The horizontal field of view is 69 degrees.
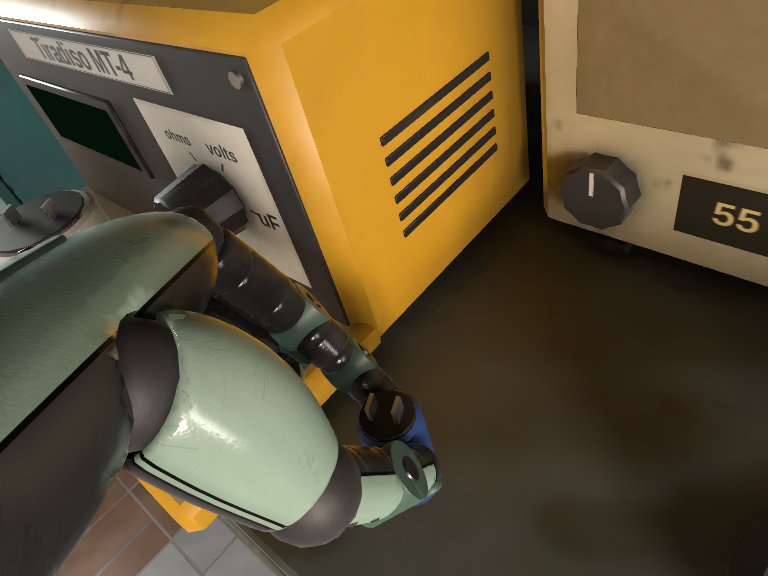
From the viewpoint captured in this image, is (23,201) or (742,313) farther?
(23,201)

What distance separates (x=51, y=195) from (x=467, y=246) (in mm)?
176

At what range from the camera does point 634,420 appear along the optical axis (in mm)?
193

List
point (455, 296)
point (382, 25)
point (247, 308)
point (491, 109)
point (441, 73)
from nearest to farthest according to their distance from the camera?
1. point (247, 308)
2. point (382, 25)
3. point (441, 73)
4. point (491, 109)
5. point (455, 296)

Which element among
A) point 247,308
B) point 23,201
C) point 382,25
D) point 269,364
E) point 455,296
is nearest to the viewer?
point 269,364

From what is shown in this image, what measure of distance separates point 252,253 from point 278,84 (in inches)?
2.07

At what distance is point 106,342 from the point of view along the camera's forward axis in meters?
0.069

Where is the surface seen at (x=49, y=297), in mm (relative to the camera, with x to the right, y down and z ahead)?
(-41, 1, 69)

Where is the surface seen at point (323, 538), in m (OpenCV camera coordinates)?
(-0.010, 0.042, 0.094)

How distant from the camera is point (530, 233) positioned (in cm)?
27.2

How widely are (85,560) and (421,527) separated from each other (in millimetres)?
1464

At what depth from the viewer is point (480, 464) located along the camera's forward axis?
193 mm

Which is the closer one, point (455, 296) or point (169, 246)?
point (169, 246)

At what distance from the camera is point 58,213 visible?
17.4 centimetres

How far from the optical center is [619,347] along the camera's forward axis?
21.5 cm

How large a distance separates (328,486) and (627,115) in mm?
171

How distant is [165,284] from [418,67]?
5.24 inches

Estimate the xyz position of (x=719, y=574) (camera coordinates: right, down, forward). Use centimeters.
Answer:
(9.3, 8.0, 15.5)

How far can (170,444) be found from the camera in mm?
74

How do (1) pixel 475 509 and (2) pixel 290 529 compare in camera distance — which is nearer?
(2) pixel 290 529

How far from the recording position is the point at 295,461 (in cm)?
8.5

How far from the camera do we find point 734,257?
20.7cm

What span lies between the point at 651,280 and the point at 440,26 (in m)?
0.134
